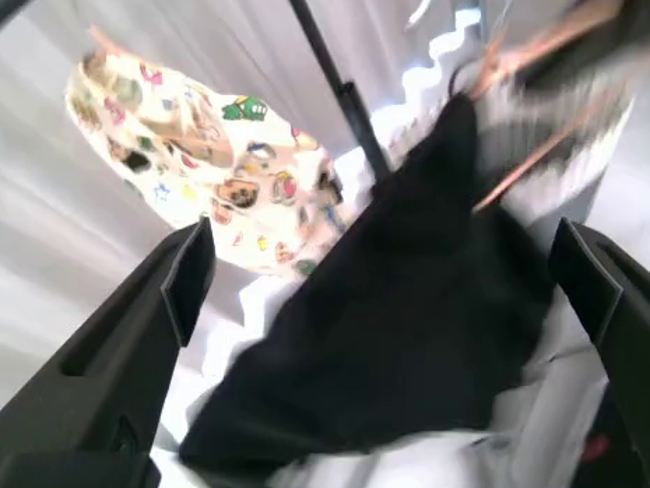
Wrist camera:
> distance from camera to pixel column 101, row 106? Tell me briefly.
Approximately 0.515m.
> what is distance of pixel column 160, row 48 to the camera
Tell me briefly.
I'd say 1.065m.
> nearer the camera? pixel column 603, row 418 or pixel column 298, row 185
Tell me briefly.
Pretty sure it's pixel column 298, row 185.
